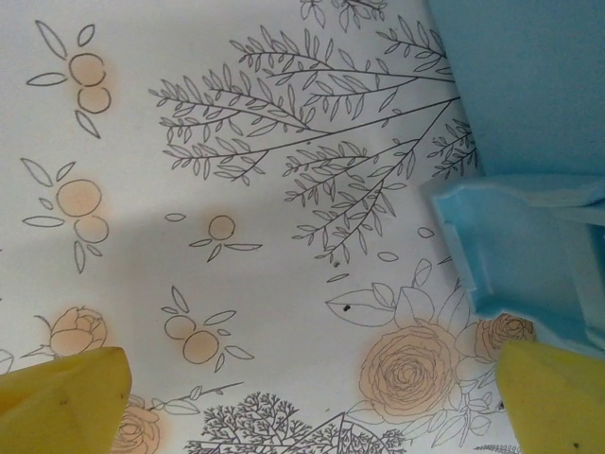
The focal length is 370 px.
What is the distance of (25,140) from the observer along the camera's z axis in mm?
105

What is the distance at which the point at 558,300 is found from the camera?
104 millimetres

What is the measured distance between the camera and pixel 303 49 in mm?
111

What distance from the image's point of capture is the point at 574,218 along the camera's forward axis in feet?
0.28

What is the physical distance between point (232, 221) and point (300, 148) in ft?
0.10

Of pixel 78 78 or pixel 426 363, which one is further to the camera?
pixel 426 363

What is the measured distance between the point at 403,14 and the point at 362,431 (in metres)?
0.15

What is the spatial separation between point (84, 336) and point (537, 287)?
0.469ft

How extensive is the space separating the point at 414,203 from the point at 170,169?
3.16 inches

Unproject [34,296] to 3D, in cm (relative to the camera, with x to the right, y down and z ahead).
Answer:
(-8.5, 2.2, 11.4)

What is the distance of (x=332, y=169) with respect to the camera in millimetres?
120

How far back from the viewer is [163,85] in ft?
0.35

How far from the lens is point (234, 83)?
11.0 centimetres

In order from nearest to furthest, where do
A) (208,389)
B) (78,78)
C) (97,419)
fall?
(97,419), (78,78), (208,389)

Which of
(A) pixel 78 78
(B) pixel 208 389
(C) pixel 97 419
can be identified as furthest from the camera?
(B) pixel 208 389

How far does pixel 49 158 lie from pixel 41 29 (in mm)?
35

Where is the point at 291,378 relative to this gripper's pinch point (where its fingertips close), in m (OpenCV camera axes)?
(-0.007, 0.020, 0.039)

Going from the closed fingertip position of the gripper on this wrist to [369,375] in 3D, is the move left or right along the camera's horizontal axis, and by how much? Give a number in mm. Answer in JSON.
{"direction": "right", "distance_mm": 22}

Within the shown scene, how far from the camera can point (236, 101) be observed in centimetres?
11.1

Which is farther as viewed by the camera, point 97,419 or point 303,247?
point 303,247

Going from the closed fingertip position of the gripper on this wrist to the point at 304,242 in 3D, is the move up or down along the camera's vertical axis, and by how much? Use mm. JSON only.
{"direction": "up", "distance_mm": 29}

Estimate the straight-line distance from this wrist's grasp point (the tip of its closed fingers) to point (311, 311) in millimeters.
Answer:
35

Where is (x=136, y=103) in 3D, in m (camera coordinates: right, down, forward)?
(-0.050, -0.036, 0.107)

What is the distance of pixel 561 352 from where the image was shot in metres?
0.08

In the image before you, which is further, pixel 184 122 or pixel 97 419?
pixel 184 122

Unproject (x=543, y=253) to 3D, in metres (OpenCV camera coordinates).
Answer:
(0.067, 0.007, 0.103)

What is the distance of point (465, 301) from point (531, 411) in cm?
5.9
